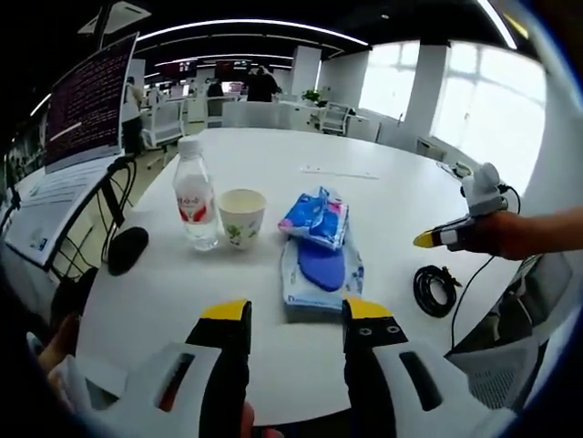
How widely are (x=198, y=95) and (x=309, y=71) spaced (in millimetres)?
3426

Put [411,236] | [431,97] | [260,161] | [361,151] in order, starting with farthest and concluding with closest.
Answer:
[431,97] → [361,151] → [260,161] → [411,236]

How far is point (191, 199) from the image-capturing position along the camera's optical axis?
0.722ft

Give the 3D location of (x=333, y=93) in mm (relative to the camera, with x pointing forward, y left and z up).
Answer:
(5110, -1167, 3926)

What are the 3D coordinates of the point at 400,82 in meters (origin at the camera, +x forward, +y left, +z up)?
(2.704, -2.049, 2.675)

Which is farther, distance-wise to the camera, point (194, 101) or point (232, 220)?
point (194, 101)

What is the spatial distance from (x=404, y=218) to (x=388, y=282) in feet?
0.793

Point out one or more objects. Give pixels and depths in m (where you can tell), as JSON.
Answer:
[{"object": "blue tissue pack", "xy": [314, 216], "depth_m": 0.339}, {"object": "black mouse", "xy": [127, 248]}, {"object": "round white table", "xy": [301, 169], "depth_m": 0.598}, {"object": "black cable coil", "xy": [432, 289]}, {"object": "water bottle", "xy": [195, 196]}, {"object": "monitor", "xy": [86, 99]}]

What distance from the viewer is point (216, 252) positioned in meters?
0.288

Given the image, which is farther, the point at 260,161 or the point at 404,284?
the point at 260,161

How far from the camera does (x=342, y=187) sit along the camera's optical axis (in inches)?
21.10

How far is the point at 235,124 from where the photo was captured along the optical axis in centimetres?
104.3

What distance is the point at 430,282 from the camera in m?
0.288

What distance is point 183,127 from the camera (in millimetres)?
2105

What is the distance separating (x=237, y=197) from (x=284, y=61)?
21.732 ft

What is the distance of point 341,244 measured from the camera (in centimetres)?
30.8

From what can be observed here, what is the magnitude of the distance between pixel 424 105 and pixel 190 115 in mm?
5126

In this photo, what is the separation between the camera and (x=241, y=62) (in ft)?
8.063
